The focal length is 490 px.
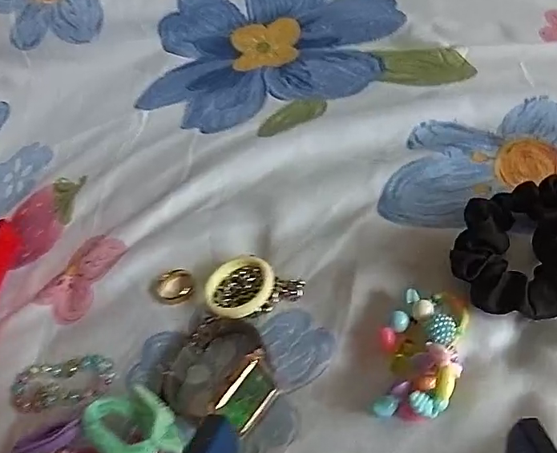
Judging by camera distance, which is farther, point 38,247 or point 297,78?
point 297,78

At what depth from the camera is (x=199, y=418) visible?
214mm

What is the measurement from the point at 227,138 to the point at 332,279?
0.19m

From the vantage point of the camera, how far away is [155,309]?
281 millimetres

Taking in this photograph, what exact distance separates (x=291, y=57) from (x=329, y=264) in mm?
292

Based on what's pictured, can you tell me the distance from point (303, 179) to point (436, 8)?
0.887 ft

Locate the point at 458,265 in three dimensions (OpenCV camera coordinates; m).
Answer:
(0.079, 0.017, 0.207)

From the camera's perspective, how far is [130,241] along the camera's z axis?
335mm

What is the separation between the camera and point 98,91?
0.55m

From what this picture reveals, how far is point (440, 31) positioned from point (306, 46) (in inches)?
5.25

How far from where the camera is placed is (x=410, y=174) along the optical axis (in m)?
0.29

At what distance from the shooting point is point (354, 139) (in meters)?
0.34

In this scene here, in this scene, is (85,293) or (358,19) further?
(358,19)

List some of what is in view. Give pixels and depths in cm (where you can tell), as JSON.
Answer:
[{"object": "black scrunchie", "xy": [522, 253], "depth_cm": 20.8}, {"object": "colourful bead bracelet", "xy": [423, 357]}]

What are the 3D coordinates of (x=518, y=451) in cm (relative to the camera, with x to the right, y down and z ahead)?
(5.2, 4.9, 9.1)

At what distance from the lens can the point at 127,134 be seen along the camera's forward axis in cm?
46.9

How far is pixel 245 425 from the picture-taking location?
7.96 inches
